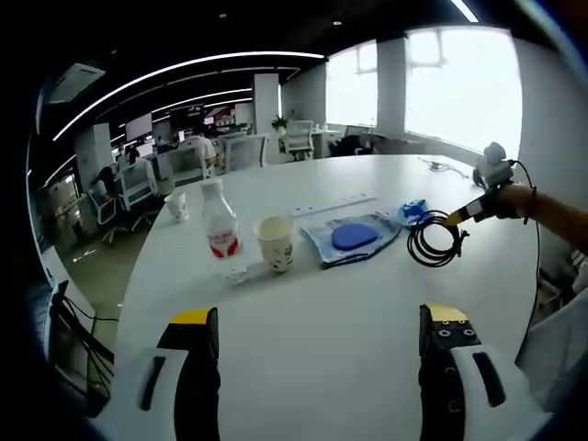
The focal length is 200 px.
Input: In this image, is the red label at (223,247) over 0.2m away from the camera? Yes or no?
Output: yes
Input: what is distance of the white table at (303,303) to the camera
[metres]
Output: 0.277
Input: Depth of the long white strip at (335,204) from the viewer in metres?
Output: 0.567
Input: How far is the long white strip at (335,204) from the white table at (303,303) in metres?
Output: 0.351
